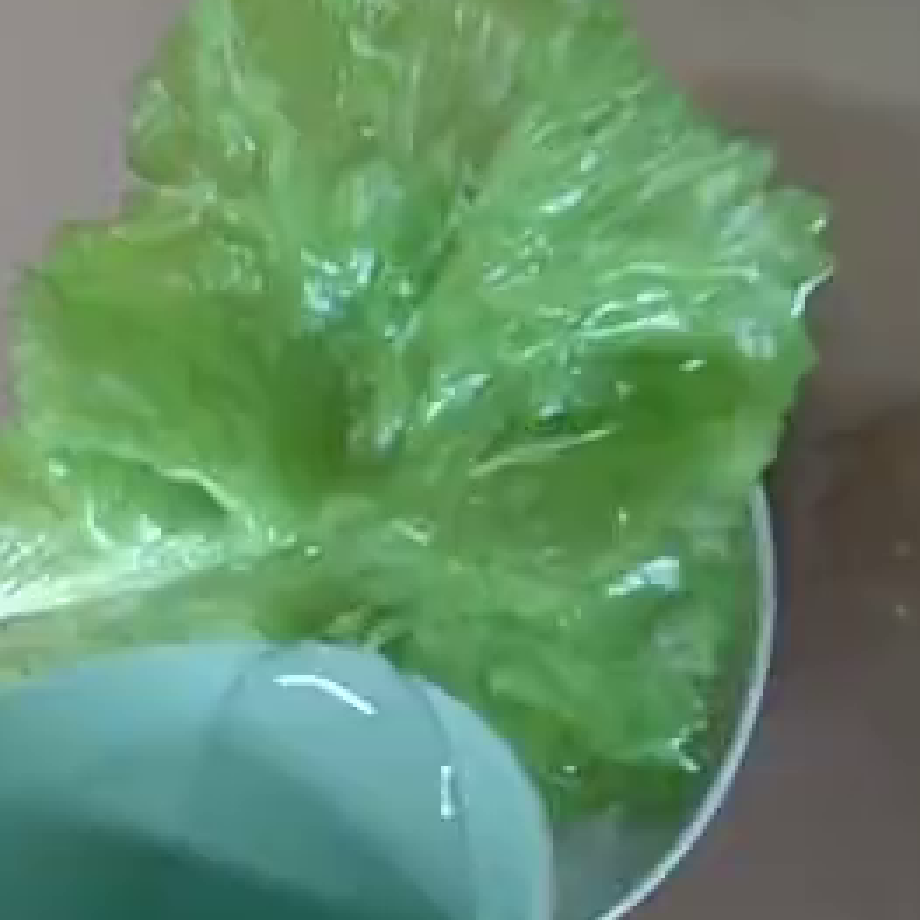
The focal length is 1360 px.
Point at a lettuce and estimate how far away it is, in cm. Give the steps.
Pixel: (421, 365)
Endpoints: (23, 280), (775, 444)
Size in pixels = √((775 − 23)² + (444 − 280)²) = 770 px
Physical size ≈ 10.5 cm
Distance = focal length × physical size / size in pixels = 1360 × 10.5 / 770 = 18.5 cm
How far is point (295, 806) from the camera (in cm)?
14.6
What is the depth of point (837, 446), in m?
0.209
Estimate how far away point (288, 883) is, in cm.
15.1
